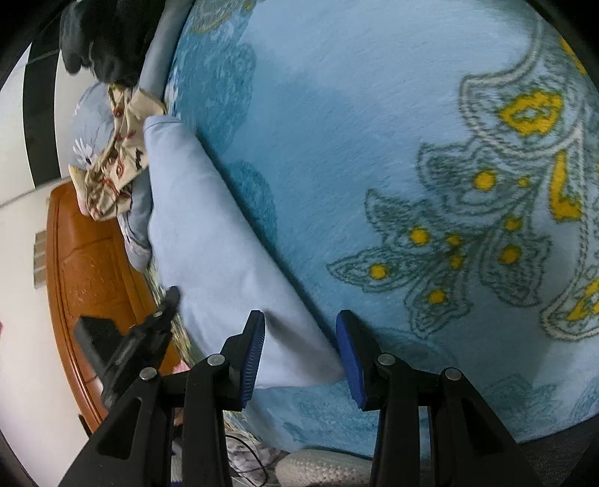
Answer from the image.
Depth-wise, pixel (233, 416) or pixel (335, 277): which comes first? -> pixel (335, 277)
camera to pixel (274, 360) distance pls
Roughly is fine. -> 14 cm
How far into the scene is pixel (325, 333), counting from the camera? Roughly is fine. -> 14 cm
Work out how far pixel (233, 416) is from pixel (403, 177). Roughly is fine. -> 65 cm
Quick one: depth of pixel (327, 147)? Roughly is fine. -> 10 cm
Is pixel (329, 172) set back farther from the camera than pixel (403, 177)? -> yes
